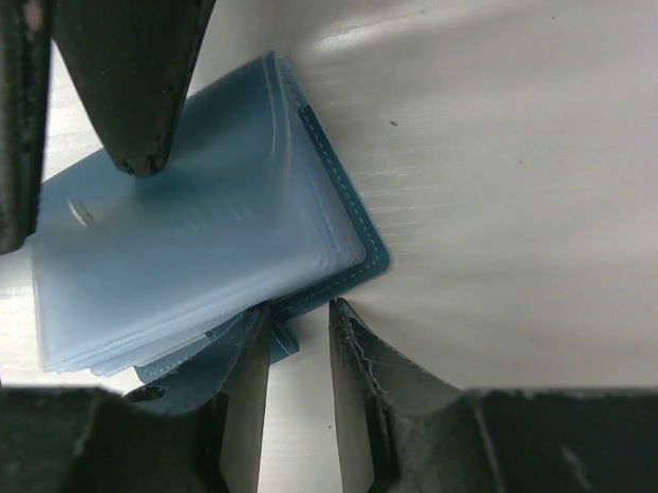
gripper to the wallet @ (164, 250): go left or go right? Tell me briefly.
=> Left, no doubt.
